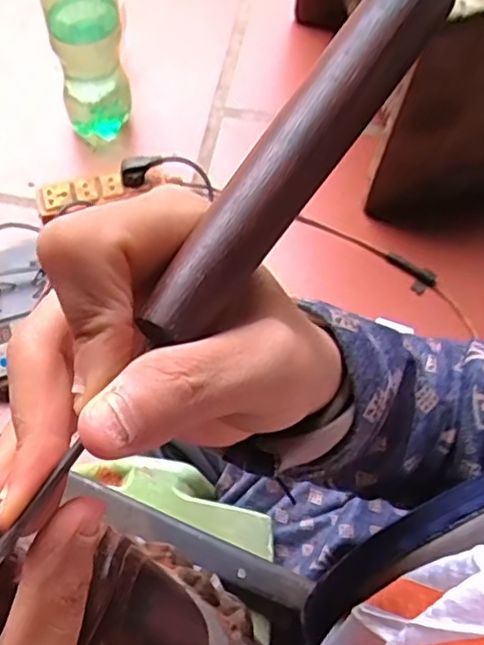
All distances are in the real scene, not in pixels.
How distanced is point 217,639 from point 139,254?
0.281m

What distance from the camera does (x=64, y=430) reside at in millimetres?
147

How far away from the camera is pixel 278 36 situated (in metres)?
1.131

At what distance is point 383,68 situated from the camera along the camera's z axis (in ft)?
0.605

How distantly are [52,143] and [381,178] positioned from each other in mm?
490

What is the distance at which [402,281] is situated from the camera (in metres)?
0.952

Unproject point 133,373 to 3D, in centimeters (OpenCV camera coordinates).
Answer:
(-2.6, 1.3, 14.5)

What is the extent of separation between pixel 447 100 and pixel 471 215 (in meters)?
0.216

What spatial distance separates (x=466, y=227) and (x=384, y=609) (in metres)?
0.831

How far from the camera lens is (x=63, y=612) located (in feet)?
0.474

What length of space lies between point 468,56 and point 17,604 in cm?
81.7

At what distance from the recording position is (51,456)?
0.467 ft

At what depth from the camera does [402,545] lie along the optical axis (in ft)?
1.003

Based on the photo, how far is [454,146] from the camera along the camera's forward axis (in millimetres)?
925

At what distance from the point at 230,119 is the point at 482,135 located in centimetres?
36.2

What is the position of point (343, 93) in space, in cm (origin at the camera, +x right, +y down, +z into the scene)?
(2.1, -5.0, 17.4)

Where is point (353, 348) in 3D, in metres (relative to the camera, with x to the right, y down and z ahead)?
(0.036, 0.013, 0.232)

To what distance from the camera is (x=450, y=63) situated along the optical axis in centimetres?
82.9
